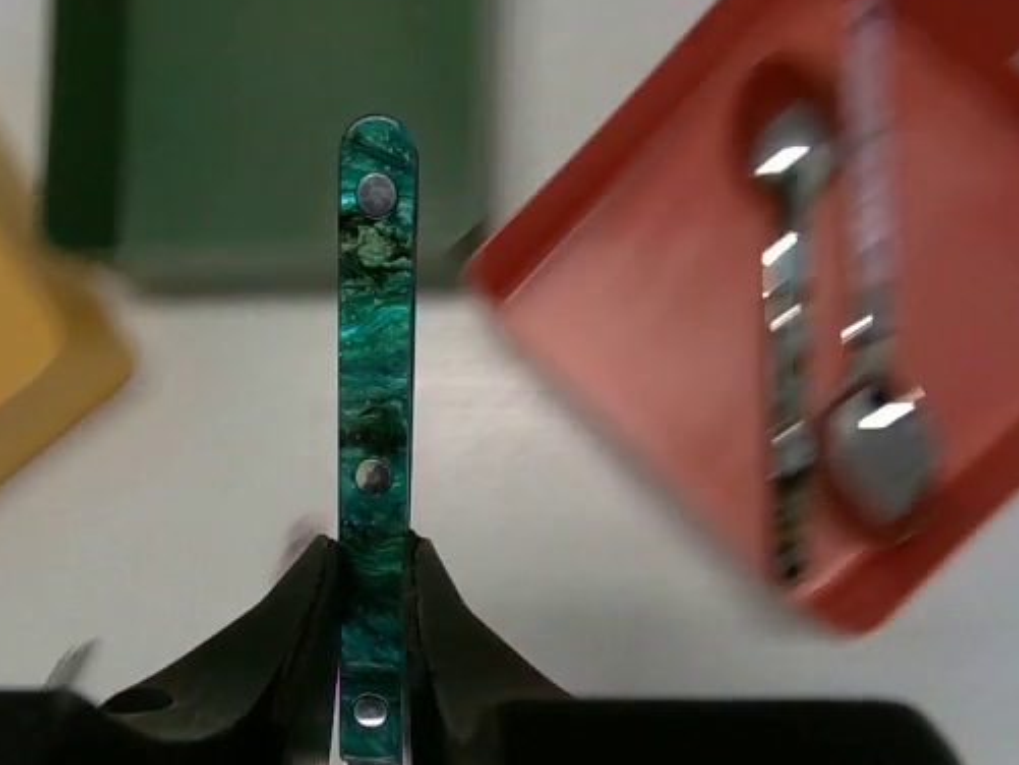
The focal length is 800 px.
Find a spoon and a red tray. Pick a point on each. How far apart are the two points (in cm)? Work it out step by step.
Spoon: at (794, 159), depth ≈ 30.9 cm
Red tray: at (621, 277), depth ≈ 32.7 cm
Offset across the image ≈ 7.6 cm
Depth offset = 32.7 − 30.9 = 1.8 cm
Total distance = √(offset across the image² + depth offset²) = √(7.6² + 1.8²) = 7.8 cm
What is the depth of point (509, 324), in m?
0.338
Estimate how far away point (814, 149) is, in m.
0.308
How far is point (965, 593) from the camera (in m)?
0.297
